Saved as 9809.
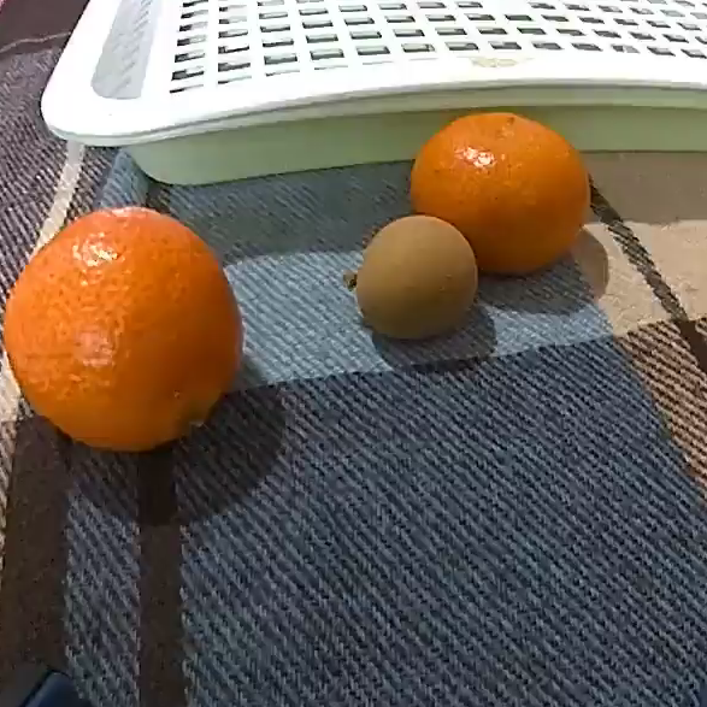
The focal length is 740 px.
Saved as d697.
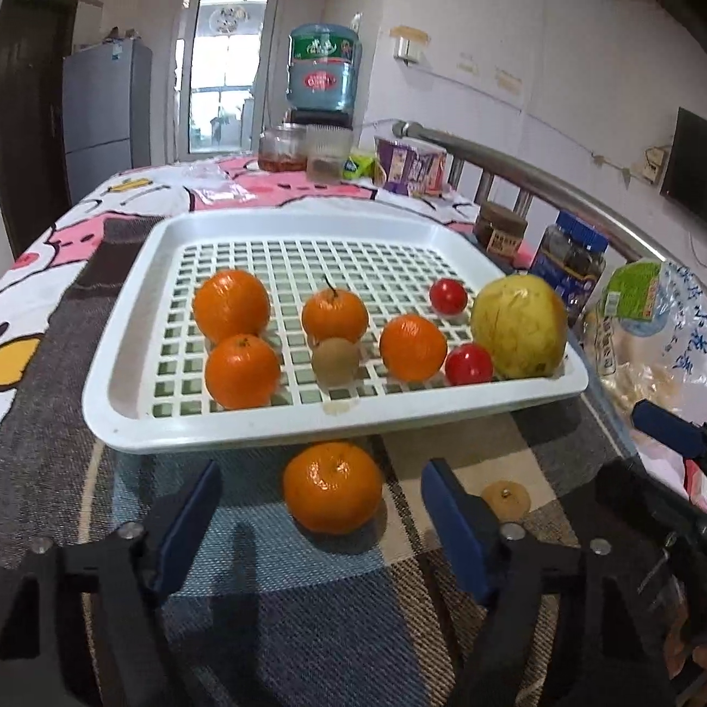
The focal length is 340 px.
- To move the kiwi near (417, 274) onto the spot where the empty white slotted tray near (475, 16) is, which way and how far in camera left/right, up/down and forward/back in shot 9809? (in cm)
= 2.7 to the right, 13.4 up and 10.5 forward
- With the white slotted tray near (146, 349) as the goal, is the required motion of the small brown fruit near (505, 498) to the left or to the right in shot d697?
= left
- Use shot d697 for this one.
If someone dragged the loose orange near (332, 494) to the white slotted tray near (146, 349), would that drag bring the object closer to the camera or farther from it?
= farther
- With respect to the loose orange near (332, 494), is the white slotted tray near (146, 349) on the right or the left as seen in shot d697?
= left
